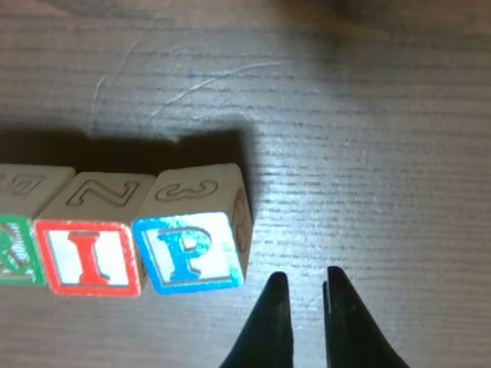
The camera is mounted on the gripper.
**Before grasping the block at (192,224), does the gripper need to go left? True or false?**
True

**What's the straight-line gap from fingertip to the cube at (84,236) in inches? Roughly is fine. Digits only.**
3

